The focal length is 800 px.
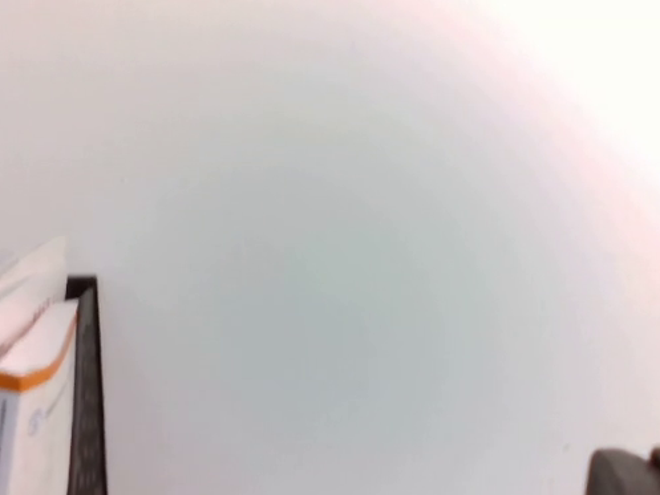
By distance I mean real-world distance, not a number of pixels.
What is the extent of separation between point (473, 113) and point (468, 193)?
5.6cm

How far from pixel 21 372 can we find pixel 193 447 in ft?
0.81

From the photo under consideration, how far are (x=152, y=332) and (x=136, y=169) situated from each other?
0.372 ft

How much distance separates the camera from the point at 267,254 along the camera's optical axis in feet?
1.84

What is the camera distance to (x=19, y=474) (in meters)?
0.34

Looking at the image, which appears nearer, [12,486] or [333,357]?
[12,486]

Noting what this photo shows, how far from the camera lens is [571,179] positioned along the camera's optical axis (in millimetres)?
584

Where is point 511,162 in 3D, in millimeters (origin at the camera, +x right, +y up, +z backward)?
(129, 60, -578)

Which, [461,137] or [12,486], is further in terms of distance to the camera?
[461,137]

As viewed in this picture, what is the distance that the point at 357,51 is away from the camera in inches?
22.03

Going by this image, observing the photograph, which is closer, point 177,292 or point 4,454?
point 4,454

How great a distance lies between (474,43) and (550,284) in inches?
7.10

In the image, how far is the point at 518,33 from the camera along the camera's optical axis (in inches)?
22.51

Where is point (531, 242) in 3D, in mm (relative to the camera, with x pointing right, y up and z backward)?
(145, 4, -583)

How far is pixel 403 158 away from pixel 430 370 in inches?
6.06

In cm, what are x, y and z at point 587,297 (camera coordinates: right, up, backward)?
(18.8, -3.7, -58.9)

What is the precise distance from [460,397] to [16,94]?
1.219 ft

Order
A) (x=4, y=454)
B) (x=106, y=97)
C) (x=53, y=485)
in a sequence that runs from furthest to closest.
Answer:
(x=106, y=97) > (x=53, y=485) > (x=4, y=454)

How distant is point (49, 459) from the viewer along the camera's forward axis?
406 mm

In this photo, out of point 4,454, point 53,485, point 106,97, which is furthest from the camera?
point 106,97

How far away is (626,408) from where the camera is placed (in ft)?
1.95

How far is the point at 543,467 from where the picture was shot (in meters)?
0.59

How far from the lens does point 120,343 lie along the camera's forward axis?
0.56 metres
